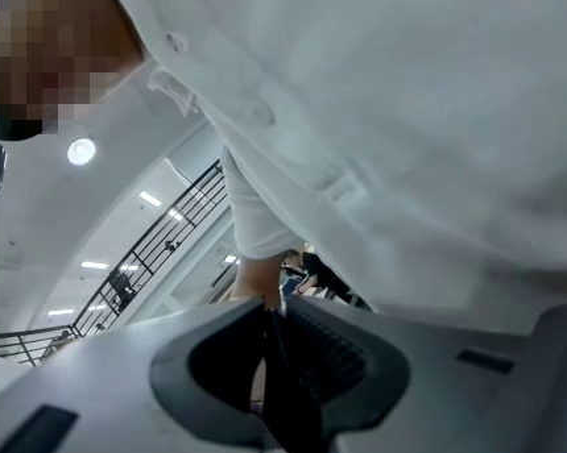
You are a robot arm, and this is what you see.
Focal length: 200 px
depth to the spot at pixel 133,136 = 3.80 m
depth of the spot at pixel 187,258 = 3.56 m
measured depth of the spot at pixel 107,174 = 3.58 m
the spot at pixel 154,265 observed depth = 3.89 m
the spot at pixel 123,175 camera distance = 3.71 m
